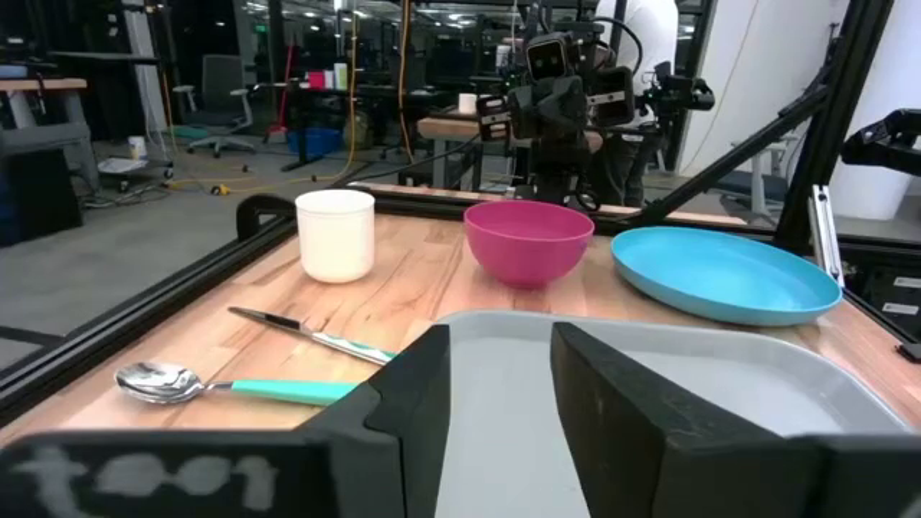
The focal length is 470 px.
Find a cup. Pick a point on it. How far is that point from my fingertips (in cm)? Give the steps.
Where the fingertips would meet: pixel (507, 345), depth ≈ 11.0 cm
Cup: pixel (340, 251), depth ≈ 50.4 cm
Ahead = object depth - fingertip depth = 50.4 - 11.0 = 39.4 cm
Right of the fingertips ≈ -14.4 cm
Down from the fingertips ≈ -3.3 cm
Straight-line distance = √(ahead² + right² + down²) = √(39.4² + (-14.4)² + (-3.3)²) = 42.1 cm
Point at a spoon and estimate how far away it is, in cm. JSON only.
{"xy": [164, 383], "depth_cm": 32.9}
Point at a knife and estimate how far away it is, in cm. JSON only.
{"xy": [363, 351], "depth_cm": 39.5}
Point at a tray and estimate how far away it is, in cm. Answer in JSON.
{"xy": [772, 382], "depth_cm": 39.3}
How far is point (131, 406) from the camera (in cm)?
32.8
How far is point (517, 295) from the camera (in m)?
0.520
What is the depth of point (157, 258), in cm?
246.5
